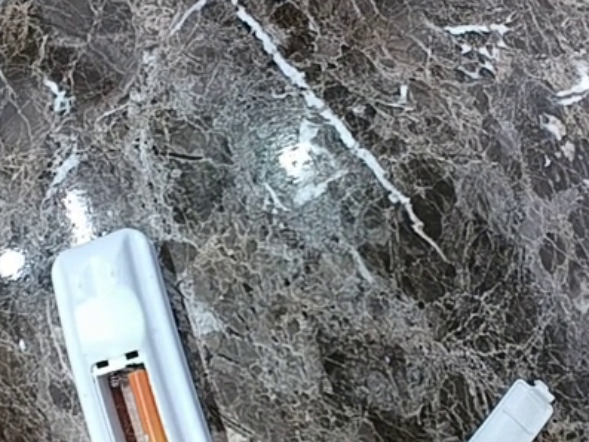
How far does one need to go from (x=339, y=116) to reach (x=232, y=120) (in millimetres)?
52

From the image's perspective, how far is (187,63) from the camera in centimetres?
25.8

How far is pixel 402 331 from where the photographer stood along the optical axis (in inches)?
8.32

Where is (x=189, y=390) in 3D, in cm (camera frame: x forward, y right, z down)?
(19.3, -4.2, 6.8)

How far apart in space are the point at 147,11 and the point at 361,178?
16.0cm

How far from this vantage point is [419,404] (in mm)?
201

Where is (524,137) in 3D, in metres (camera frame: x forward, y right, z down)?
(0.239, 0.117, -0.044)

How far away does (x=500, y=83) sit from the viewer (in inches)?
9.84

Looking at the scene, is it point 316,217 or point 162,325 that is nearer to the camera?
point 162,325

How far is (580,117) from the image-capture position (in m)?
0.243

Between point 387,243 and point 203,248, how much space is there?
3.24 inches

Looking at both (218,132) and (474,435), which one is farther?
(218,132)

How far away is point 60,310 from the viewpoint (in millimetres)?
201

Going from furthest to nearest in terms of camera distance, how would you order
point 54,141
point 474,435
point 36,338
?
1. point 54,141
2. point 36,338
3. point 474,435

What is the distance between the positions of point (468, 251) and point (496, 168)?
0.046 m

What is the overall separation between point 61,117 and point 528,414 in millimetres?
273

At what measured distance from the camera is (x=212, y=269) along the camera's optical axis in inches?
8.75

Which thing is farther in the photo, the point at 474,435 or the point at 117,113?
the point at 117,113

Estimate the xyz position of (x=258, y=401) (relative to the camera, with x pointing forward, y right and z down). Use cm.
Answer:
(20.4, -1.5, 7.5)

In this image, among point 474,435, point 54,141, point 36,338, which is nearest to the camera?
point 474,435

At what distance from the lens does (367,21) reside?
26.4cm

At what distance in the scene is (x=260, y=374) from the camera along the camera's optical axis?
207mm
